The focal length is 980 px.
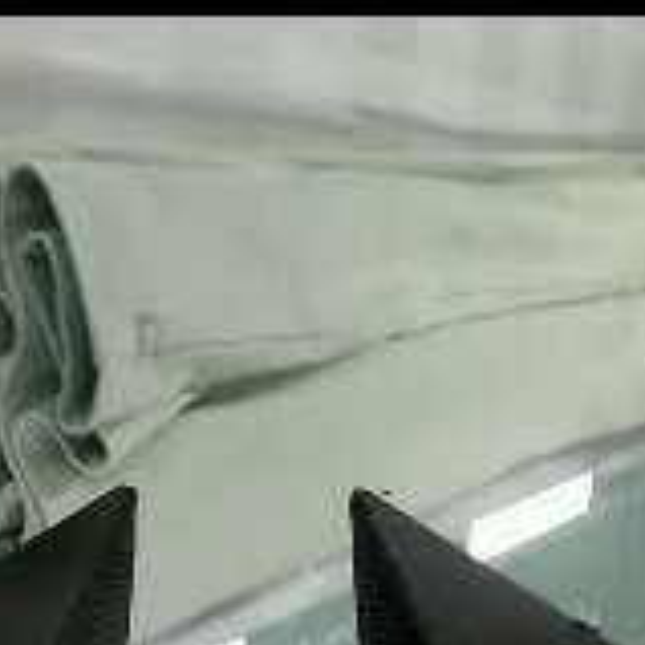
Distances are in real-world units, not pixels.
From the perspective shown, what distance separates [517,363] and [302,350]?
0.16 m

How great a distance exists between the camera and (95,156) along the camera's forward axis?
0.24 metres

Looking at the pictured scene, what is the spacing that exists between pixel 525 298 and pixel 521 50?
0.10 m

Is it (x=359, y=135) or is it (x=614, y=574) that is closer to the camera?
(x=359, y=135)

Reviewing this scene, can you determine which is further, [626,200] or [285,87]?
[626,200]

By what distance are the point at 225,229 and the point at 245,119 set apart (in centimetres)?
3.3

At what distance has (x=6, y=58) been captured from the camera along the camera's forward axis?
221 millimetres

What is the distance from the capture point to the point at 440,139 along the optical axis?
369mm

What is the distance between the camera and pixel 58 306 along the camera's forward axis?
9.09 inches

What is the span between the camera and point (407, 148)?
35.3 centimetres

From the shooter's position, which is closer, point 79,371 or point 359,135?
point 79,371

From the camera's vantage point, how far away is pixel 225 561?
30.1cm

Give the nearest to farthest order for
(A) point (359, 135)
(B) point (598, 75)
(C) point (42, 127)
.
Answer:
(C) point (42, 127), (A) point (359, 135), (B) point (598, 75)

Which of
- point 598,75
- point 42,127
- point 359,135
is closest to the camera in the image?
point 42,127

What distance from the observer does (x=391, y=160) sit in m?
0.35

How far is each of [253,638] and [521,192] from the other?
0.724ft

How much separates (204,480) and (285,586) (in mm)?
64

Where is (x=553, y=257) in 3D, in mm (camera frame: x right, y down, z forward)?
(106, -30, 459)

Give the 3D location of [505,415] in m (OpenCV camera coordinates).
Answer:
(0.081, 0.042, 0.440)

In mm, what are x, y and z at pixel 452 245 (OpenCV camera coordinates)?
(50, -30, 385)

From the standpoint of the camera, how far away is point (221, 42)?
27.4 centimetres

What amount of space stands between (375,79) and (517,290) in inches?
5.44

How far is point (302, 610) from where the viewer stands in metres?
0.34
